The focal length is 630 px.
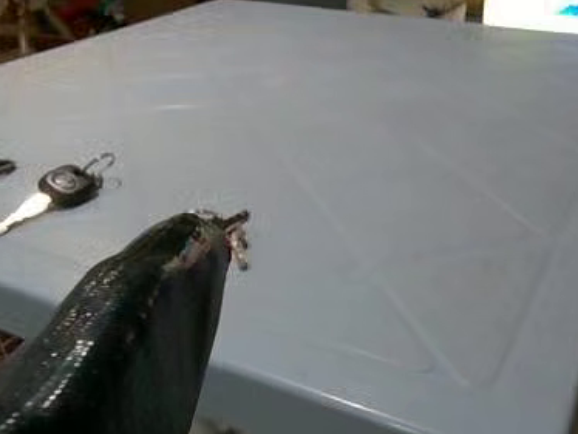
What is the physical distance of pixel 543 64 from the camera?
781mm

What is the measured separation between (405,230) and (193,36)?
25.46 inches

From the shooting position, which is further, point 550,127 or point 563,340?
point 550,127

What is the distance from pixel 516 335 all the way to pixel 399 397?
69mm

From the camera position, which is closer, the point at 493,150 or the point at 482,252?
the point at 482,252

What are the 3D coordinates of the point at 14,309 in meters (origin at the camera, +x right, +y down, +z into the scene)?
(-0.158, 0.054, 0.392)

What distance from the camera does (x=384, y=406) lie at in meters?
0.266

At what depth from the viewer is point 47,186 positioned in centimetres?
46.8

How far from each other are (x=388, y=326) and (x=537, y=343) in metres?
0.072

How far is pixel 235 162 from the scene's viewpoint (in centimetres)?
51.3

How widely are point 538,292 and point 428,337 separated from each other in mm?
69

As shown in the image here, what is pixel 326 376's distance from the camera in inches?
11.34

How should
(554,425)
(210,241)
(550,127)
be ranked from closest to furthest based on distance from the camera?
(210,241) < (554,425) < (550,127)

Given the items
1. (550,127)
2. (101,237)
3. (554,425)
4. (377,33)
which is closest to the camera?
(554,425)

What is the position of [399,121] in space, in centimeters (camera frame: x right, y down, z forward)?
(10.1, -8.7, 56.8)

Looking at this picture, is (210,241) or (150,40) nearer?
(210,241)

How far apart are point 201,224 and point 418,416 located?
19.1 cm

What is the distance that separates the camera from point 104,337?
0.224 ft

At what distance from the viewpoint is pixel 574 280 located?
1.074ft

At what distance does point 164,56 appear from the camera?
866 millimetres

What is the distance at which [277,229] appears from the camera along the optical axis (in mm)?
413

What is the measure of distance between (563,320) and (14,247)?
1.104 ft

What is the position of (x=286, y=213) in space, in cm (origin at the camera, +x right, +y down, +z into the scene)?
(-0.1, -0.2, 43.1)
